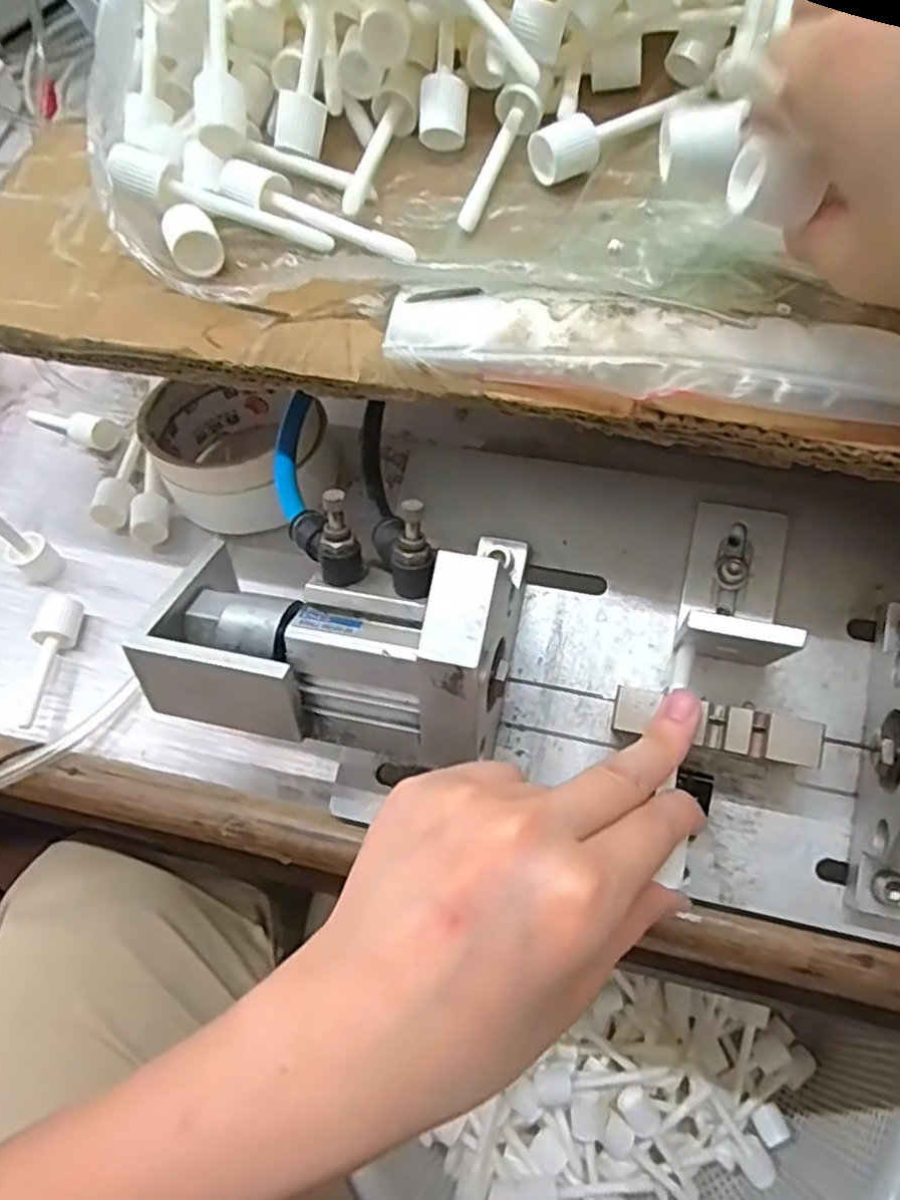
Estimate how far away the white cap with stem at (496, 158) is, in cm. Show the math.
Edge pixels: (537, 91), (457, 224)
Actual size ~ 5.9 cm
Size in the image = sqrt((537 - 457)**2 + (224 - 91)**2) = 155 px
Focal length ~ 740 px
Depth = focal length * actual size / size in the image = 740 * 5.9 / 155 = 28.2 cm
